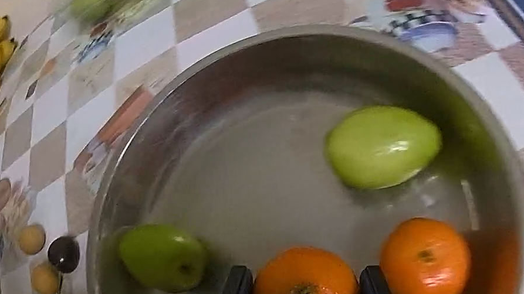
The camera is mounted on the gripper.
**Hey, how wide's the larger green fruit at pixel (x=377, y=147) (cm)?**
4.8 cm.

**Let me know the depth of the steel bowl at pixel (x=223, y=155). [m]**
0.217 m.

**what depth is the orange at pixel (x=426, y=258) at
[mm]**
135 mm.

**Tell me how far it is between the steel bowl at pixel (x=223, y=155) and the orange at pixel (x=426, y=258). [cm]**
13.5 cm.

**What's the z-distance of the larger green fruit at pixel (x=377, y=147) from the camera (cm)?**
15.7 cm.

